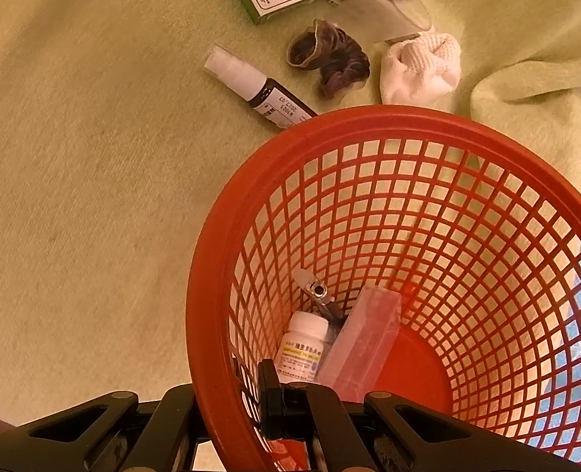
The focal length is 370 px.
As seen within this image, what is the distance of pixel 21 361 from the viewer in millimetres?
147

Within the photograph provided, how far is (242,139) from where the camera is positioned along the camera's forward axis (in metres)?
0.213

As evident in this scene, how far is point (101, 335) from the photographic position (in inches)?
6.81

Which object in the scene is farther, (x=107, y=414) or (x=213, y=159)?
(x=213, y=159)

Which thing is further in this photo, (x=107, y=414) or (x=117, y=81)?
(x=117, y=81)

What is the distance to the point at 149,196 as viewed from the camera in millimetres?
184

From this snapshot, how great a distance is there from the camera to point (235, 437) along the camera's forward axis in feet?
0.233

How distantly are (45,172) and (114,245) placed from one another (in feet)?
0.172

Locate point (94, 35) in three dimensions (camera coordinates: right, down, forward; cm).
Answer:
(-9.8, -11.0, 15.7)

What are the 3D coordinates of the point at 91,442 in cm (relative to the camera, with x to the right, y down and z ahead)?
(-3.7, 3.8, 5.5)

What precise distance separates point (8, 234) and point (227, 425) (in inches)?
5.78

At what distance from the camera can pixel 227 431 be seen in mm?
71

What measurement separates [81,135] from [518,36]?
416mm

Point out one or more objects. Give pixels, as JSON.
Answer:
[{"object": "red basket", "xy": [500, 173]}]

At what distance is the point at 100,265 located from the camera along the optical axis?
0.561 ft

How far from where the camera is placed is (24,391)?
0.483 ft

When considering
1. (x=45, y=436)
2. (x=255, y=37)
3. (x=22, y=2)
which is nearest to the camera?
(x=45, y=436)

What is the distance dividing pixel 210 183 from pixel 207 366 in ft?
0.459
